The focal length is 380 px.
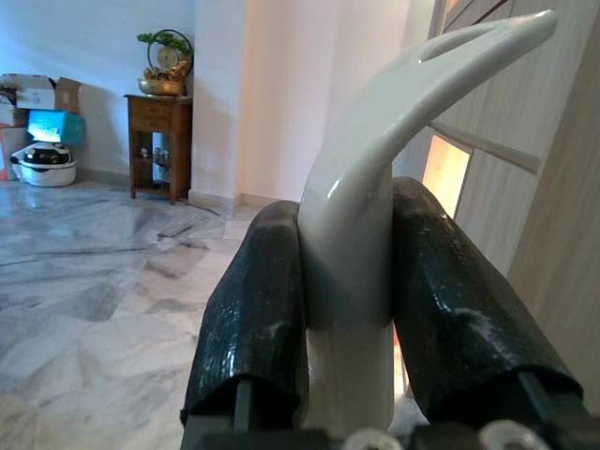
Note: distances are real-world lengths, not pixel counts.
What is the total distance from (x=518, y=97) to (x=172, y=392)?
1119mm

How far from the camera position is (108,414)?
0.949 metres

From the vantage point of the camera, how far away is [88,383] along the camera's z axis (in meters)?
1.036

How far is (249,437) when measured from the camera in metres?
0.105

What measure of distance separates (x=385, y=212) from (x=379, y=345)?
33 mm

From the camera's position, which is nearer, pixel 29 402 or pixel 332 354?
pixel 332 354

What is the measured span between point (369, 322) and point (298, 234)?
2.4 centimetres

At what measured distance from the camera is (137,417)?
948mm

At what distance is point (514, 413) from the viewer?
83 mm

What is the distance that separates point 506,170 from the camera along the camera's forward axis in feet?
2.542

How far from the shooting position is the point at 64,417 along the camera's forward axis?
36.70 inches

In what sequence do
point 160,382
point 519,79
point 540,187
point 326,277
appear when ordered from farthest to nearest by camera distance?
point 160,382 → point 519,79 → point 540,187 → point 326,277

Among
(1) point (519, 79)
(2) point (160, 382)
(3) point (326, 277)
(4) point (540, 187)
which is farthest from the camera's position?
(2) point (160, 382)

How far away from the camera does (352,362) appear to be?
8.6 cm

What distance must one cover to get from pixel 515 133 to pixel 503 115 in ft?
0.306

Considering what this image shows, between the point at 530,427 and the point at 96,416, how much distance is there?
1.119 meters

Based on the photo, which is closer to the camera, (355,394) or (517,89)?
(355,394)

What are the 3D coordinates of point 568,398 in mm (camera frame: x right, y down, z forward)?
(57, 38, 81)

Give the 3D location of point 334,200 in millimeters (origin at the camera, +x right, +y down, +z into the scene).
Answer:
(6, -4, 70)

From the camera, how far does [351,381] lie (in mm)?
88

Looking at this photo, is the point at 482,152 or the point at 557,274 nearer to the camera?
the point at 557,274

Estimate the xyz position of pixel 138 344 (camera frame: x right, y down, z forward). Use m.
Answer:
(-0.517, 0.400, 1.203)
